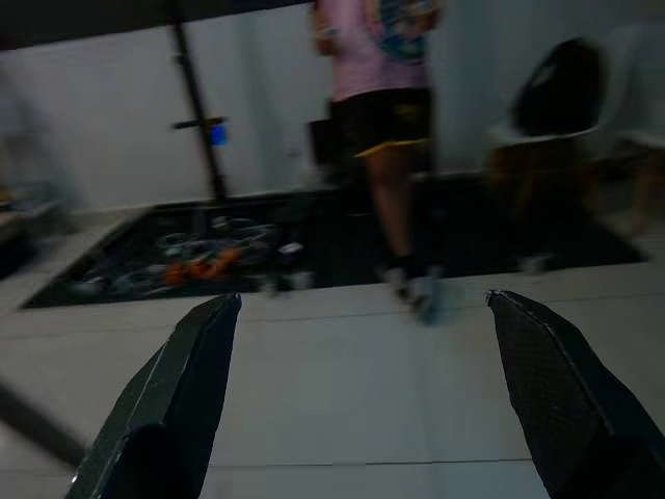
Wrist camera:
Query: What is the distance between the spot at pixel 175,376 and the spot at pixel 403,279, measured point to point? (Unit: inches) Digits only.
Result: 55.3
Query: How far is it from the spot at pixel 341,33 over to the spot at pixel 550,329? (Unit: inches) Digits only.
Result: 55.8
Query: Using depth, how far is the spot at pixel 550,330 from the spot at pixel 387,31? (Unit: inches) Digits only.
Result: 55.2
Query: How far from the camera would you say the spot at pixel 341,33 is? (Unit: inches) Digits only.
Result: 52.6
Query: Tell me how far into the scene the spot at pixel 550,329 sits, measured from the camera. (Unit: inches) Digits only.
Result: 3.5
Query: Find the distance between the spot at pixel 550,330 and the camera. (Unit: inches) Digits only.
Result: 3.5
Query: Can you tell if the spot at pixel 403,279 is closer to the camera than the spot at pixel 175,376?
Result: no
Query: How far does the spot at pixel 387,31 lie from the point of view of this shot? (Unit: inches) Digits only.
Result: 51.8
